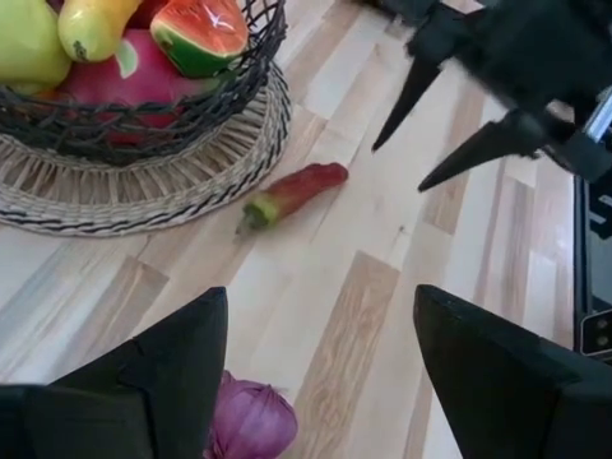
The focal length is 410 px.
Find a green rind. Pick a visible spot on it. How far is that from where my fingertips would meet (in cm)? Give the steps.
Where the fingertips would meet: pixel (321, 306), depth ≈ 11.0 cm
Green rind: pixel (198, 61), depth ≈ 32.7 cm
Forward = object depth - fingertip depth = 32.7 - 11.0 = 21.7 cm
Right of the fingertips ≈ -7.8 cm
Down from the fingertips ≈ -15.6 cm
Total distance = sqrt(forward^2 + right^2 + down^2) = sqrt(21.7^2 + (-7.8)^2 + (-15.6)^2) = 27.8 cm
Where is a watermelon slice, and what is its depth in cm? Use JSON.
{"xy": [198, 27], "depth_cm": 32.1}
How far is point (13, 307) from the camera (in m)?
0.29
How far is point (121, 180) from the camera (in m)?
0.37
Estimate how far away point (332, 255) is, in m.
0.38
